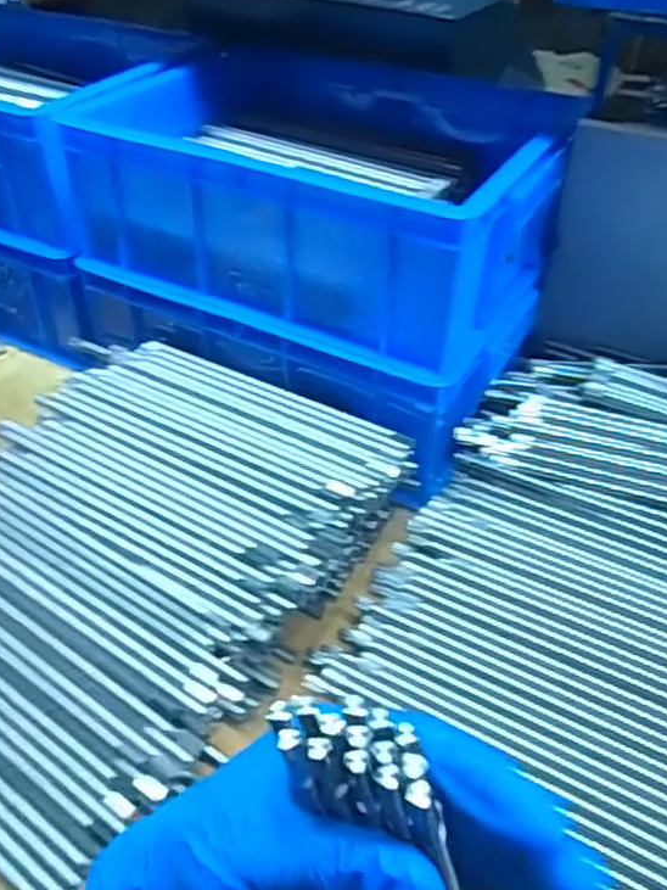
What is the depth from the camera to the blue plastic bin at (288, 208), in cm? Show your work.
Edges: (57, 132), (550, 232)
Physical size across the line of sight: about 41.1 cm
Size in pixels = sqrt((550 - 57)^2 + (232 - 132)^2) = 503 px
Focal length: about 810 px
Depth = focal length * physical size / size in pixels = 810 * 41.1 / 503 = 66.2 cm
